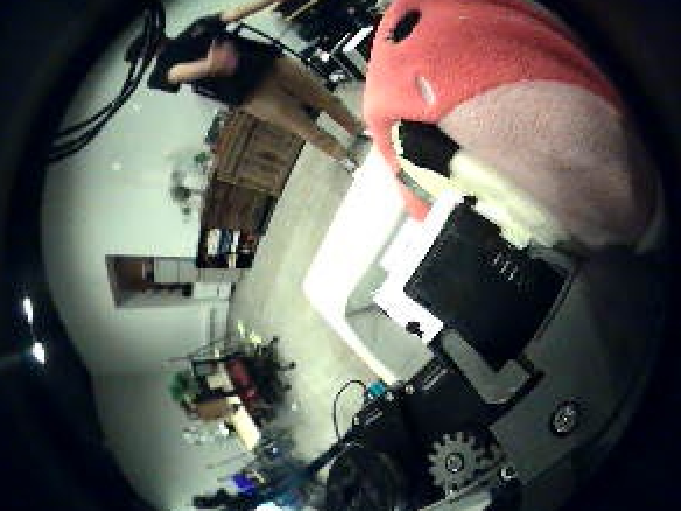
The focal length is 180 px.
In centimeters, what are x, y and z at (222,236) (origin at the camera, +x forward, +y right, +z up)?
(199.2, -150.0, 24.2)

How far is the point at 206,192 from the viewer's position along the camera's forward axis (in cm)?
150.2

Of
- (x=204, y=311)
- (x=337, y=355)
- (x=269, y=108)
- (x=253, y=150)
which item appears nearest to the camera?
(x=269, y=108)

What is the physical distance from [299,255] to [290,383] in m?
1.61

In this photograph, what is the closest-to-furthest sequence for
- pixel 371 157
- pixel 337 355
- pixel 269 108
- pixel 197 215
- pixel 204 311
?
1. pixel 371 157
2. pixel 269 108
3. pixel 337 355
4. pixel 197 215
5. pixel 204 311

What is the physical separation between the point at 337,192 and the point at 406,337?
55.81 inches

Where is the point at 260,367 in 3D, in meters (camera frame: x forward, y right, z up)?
(2.051, -1.128, -1.546)

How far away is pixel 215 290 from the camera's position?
2695 millimetres

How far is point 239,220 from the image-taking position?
1.91 metres

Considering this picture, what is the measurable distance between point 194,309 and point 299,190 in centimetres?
277.9

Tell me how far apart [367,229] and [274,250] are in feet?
6.28

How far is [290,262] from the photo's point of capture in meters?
1.86

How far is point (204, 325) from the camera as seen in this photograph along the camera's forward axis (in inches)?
107.39

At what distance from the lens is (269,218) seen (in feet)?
7.10

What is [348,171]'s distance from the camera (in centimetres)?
142.7

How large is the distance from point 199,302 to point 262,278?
152.5 cm

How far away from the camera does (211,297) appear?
2679mm

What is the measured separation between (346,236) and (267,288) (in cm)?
205.9

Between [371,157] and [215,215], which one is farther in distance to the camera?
[215,215]

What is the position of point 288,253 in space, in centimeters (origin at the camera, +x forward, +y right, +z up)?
(190.5, -58.0, 2.7)

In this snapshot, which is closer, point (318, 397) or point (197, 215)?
point (318, 397)

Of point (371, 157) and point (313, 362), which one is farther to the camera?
point (313, 362)

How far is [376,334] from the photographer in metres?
0.24
